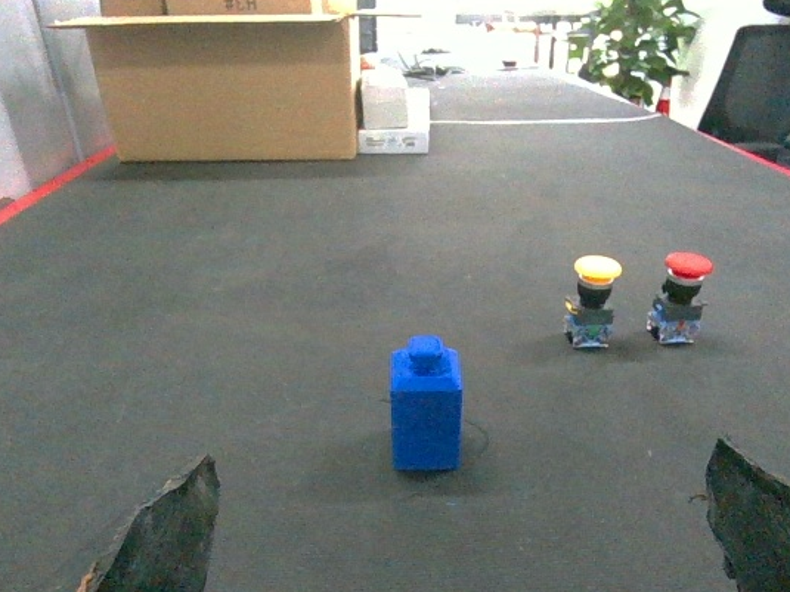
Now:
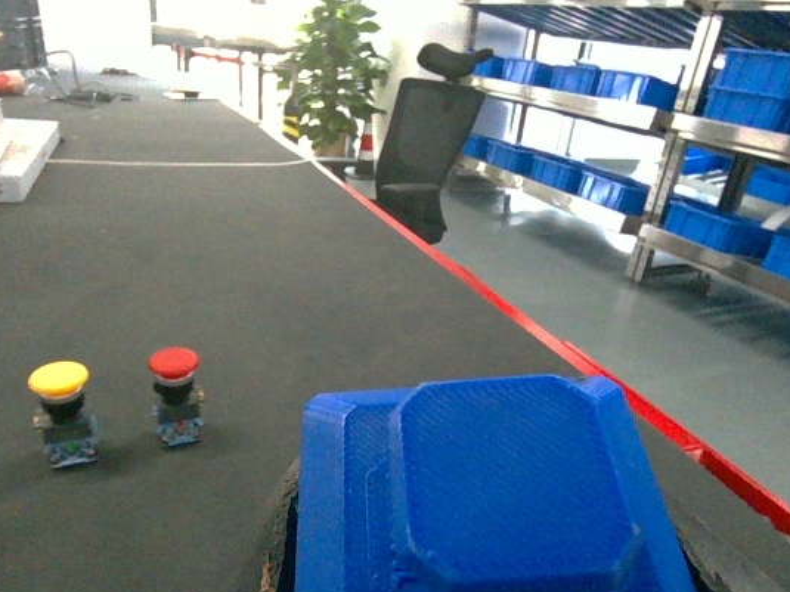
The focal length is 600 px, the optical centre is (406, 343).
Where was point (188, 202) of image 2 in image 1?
[564, 152]
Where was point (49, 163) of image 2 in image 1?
[431, 123]
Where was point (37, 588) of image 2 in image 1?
[613, 431]
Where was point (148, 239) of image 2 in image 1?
[545, 182]
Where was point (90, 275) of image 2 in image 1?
[513, 209]
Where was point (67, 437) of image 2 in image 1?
[595, 321]
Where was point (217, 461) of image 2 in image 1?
[719, 359]
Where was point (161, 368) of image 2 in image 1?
[679, 267]
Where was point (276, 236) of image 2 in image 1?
[664, 181]
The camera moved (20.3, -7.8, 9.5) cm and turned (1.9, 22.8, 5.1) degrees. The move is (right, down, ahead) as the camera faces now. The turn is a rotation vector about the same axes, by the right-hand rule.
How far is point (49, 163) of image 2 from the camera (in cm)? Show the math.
In image 1: (431, 123)
Lens distortion: small
Without the rotation = (431, 123) rotated by (-1.9, -22.8, -5.1) degrees = (163, 140)
Disparity in x = 163 - 49 = 114 px
Pixels from centre = 163 - 406 = -243 px
Depth = (focal length * move right - pixels from centre * move ahead) / disparity = (600 * 20.3 - (-243) * 9.5) / 114 = (12180 - (-2308.5)) / 114 = 14488.5 / 114 = 127.1 cm
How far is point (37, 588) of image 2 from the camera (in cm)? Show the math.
In image 1: (613, 431)
Lens distortion: small
Without the rotation = (613, 431) rotated by (-1.9, -22.8, -5.1) degrees = (375, 439)
Disparity in x = 375 - 37 = 338 px
Pixels from centre = 375 - 406 = -31 px
Depth = (focal length * move right - pixels from centre * move ahead) / disparity = (600 * 20.3 - (-31) * 9.5) / 338 = (12180 - (-294.5)) / 338 = 12474.5 / 338 = 36.9 cm
